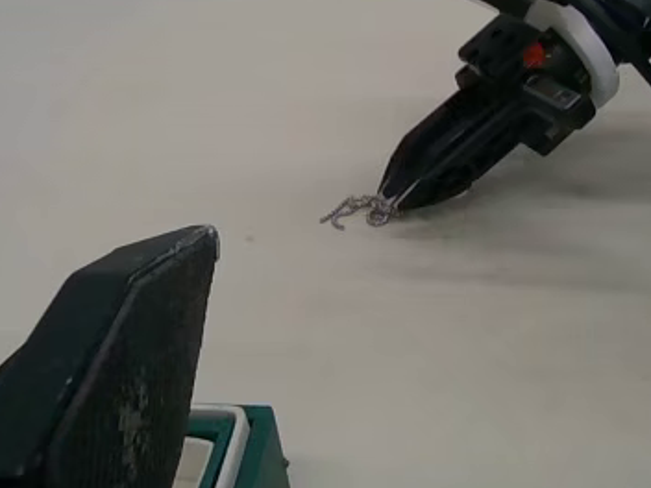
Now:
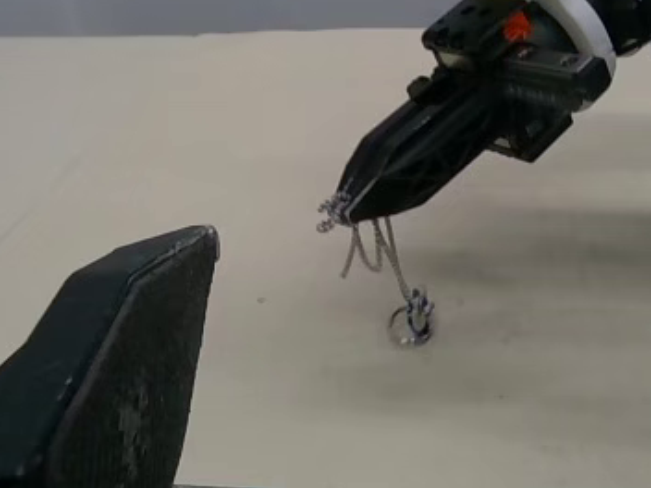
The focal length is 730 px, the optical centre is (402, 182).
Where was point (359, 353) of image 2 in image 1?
[348, 288]
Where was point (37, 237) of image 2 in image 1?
[22, 175]
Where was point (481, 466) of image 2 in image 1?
[468, 394]
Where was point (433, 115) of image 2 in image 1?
moved
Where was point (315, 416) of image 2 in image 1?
[304, 347]
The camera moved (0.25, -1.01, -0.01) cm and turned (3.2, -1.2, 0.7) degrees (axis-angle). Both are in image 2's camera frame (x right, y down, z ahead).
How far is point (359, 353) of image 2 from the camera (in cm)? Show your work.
Same point in image 1: (348, 288)
Lens distortion: small
Corrected for the turn = (348, 288) rotated by (-3.2, 1.2, -0.7) degrees = (364, 330)
Shift in y = 330 − 353 = -23 px
Pixels from centre = 330 − 182 = 148 px
Depth = (focal length × move down − pixels from centre × move ahead) ÷ shift = (730 × (-1.01) − 148 × (-0.01)) ÷ (-23) = (-737.3 − (-1.48)) ÷ (-23) = -735.82 ÷ (-23) = 32.0 cm
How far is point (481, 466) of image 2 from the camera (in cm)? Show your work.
Same point in image 1: (468, 394)
Lens distortion: small
Corrected for the turn = (468, 394) rotated by (-3.2, 1.2, -0.7) degrees = (488, 439)
Shift in y = 439 − 466 = -27 px
Pixels from centre = 439 − 182 = 257 px
Depth = (focal length × move down − pixels from centre × move ahead) ÷ shift = (730 × (-1.01) − 257 × (-0.01)) ÷ (-27) = (-737.3 − (-2.57)) ÷ (-27) = -734.73 ÷ (-27) = 27.2 cm
